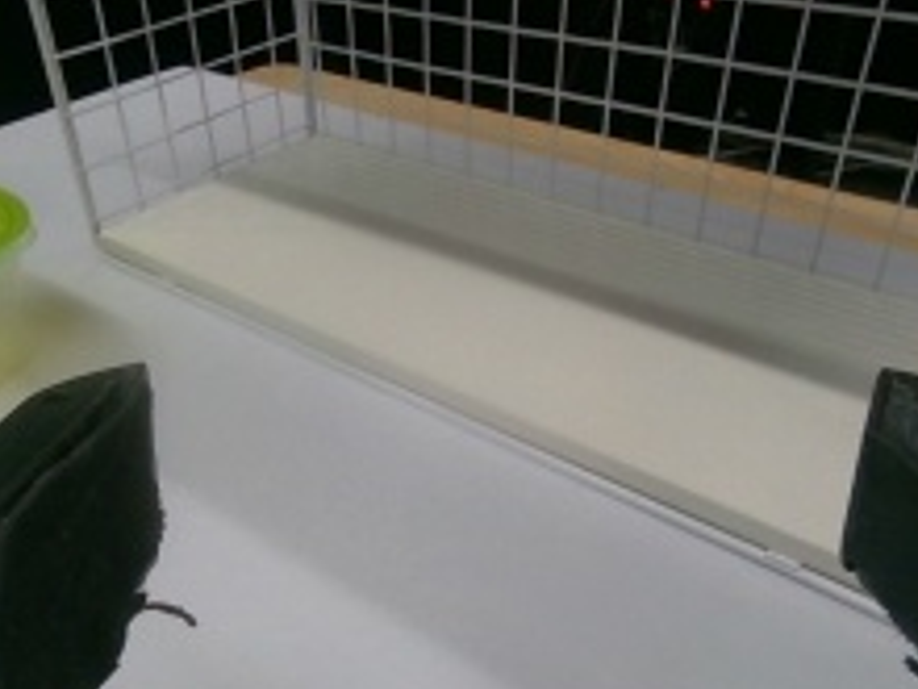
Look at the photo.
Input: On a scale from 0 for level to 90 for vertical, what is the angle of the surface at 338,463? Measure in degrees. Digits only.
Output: 0
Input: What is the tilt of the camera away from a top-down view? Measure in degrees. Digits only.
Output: 57
